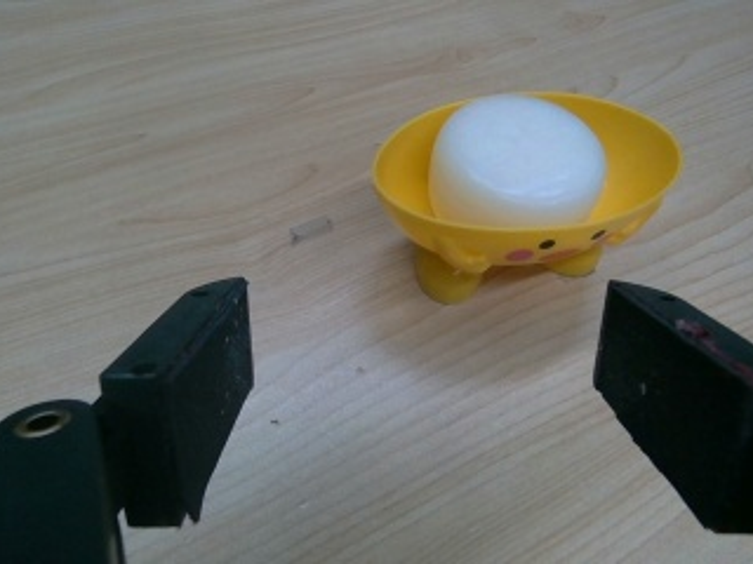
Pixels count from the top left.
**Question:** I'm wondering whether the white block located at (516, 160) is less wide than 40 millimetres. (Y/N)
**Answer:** N

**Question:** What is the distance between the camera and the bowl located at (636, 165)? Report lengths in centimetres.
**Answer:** Approx. 21.4 centimetres

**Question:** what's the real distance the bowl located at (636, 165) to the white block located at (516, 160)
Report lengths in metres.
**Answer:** Approx. 0.067 metres

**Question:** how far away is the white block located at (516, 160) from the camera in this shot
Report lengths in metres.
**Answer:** Approx. 0.184 metres

